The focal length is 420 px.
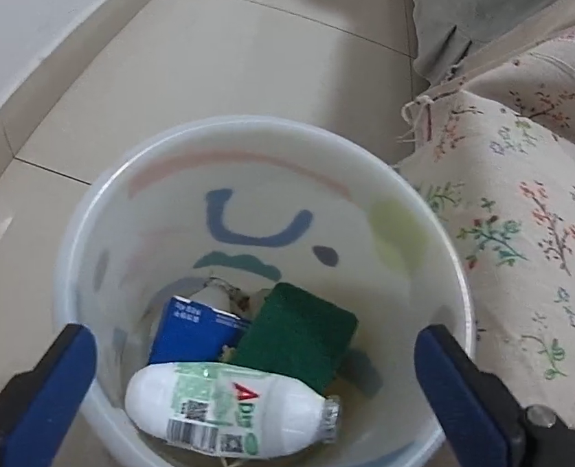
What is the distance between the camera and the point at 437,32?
0.674 metres

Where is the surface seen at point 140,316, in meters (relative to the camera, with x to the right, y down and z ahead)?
(-0.112, 0.064, 0.307)

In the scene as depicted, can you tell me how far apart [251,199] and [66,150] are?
407 mm

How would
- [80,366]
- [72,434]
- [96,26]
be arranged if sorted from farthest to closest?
[96,26] → [72,434] → [80,366]

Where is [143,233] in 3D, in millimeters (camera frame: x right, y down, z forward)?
(-79, 0, 225)

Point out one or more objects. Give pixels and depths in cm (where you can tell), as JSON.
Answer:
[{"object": "bed", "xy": [567, 266], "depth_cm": 20.4}, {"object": "white bin", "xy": [437, 225], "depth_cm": 21.1}, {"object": "green scouring sponge", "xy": [296, 335], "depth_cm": 25.2}, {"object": "white drink bottle", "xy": [231, 407]}, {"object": "blue carton", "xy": [189, 332], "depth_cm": 25.6}, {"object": "tiled floor", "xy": [244, 12], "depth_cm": 81.4}]

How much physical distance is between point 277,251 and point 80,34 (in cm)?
52.1

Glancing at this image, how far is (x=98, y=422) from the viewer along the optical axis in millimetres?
122

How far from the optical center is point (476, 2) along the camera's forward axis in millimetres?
527

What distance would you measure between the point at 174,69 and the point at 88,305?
0.603 metres

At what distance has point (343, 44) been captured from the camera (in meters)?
0.839

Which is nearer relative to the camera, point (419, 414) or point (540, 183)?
point (419, 414)

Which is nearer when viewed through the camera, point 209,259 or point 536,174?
point 536,174

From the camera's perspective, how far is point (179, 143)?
0.191m

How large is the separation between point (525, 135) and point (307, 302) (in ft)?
0.623

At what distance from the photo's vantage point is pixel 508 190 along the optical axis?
0.721 feet

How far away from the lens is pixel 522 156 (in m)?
0.241

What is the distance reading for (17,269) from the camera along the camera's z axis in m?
0.428
